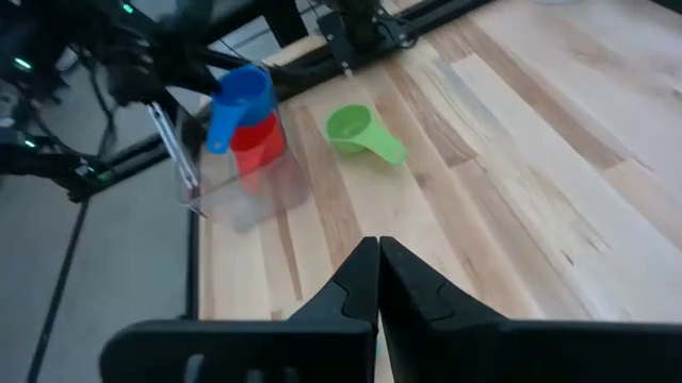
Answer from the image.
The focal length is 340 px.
how far left-right is the medium blue cup at (242,105) relative to the hand
Roughly is fine. Don't use digits.
Left fifteen centimetres

Tell me how far the end effector's fingertips are from the green cup at (356,133). Roughly is fine. Don't use digits.
Forty centimetres

How far should the end effector advance along its axis to be level with the medium blue cup at (242,105)? Roughly is fine. Don't use digits.
Thirty-seven centimetres

